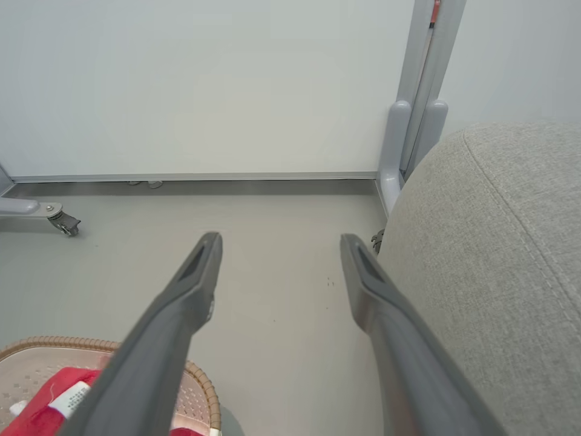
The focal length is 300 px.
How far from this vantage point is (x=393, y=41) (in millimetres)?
505

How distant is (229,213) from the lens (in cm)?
69.9

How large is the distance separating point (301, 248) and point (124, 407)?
0.563m

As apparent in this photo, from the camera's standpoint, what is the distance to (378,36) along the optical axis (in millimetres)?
500

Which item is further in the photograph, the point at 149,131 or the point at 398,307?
the point at 149,131

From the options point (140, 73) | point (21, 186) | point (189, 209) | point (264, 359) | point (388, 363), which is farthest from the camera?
point (21, 186)

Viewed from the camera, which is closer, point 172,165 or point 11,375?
point 11,375

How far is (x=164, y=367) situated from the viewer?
0.204ft

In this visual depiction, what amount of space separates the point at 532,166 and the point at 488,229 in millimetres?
60

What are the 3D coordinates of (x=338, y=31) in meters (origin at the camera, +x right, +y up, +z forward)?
(0.080, 0.311, 0.496)

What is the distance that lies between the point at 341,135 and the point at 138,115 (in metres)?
0.426

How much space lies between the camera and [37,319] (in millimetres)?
505

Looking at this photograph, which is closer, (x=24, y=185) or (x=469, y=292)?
(x=469, y=292)

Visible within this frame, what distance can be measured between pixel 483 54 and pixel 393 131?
18.4 centimetres

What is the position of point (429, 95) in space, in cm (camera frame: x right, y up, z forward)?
(25.5, 22.6, 55.9)

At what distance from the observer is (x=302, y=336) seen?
0.475 m

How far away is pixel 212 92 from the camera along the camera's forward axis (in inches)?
22.25

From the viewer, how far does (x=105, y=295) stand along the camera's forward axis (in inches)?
21.22

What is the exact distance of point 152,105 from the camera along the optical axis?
0.581 metres

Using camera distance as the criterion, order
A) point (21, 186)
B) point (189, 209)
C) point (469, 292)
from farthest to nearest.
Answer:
point (21, 186)
point (189, 209)
point (469, 292)

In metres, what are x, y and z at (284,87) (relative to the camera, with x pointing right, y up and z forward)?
(-0.012, 0.245, 0.557)

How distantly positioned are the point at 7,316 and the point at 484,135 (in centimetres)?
79.2

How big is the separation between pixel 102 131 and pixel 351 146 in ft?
1.783
